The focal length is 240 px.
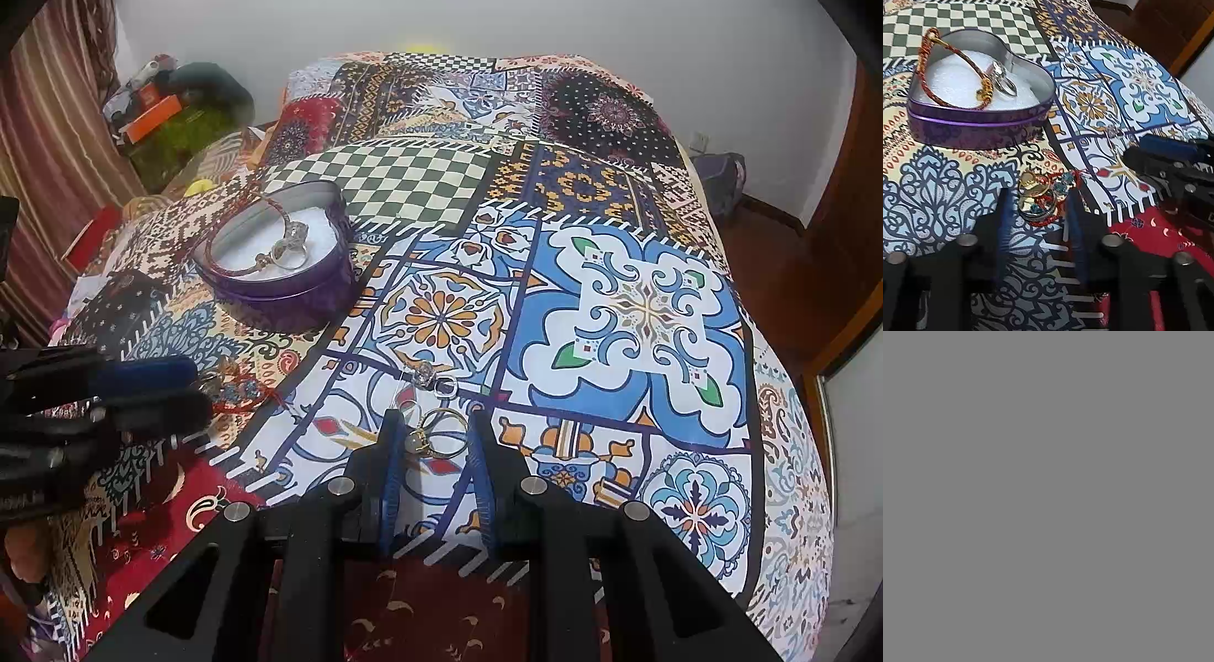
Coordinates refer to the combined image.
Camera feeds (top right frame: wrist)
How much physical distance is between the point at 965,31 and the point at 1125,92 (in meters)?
0.173

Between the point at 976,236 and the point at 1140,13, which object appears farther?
the point at 1140,13

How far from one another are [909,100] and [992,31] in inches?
5.87

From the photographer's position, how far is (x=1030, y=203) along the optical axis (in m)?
0.135

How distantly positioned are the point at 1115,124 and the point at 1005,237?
15.6cm

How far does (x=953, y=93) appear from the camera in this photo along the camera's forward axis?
141 mm

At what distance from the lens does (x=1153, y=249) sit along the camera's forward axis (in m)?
0.127

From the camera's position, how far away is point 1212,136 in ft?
0.575

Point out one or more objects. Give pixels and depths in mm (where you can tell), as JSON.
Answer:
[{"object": "purple heart-shaped tin", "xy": [978, 122], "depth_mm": 132}, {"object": "red braided bracelet", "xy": [947, 67]}]

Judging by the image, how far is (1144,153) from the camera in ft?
0.563

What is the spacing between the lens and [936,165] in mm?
133

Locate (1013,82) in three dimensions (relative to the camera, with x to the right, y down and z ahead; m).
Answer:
(-0.025, -0.059, 0.162)

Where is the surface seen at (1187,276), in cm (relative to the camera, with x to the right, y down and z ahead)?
(4.4, 3.7, 6.2)

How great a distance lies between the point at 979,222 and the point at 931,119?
0.068 meters

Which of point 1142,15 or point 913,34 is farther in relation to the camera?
point 1142,15

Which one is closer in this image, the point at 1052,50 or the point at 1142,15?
the point at 1052,50

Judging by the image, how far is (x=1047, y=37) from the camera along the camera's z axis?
24.5 centimetres

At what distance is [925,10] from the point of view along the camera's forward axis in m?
0.191
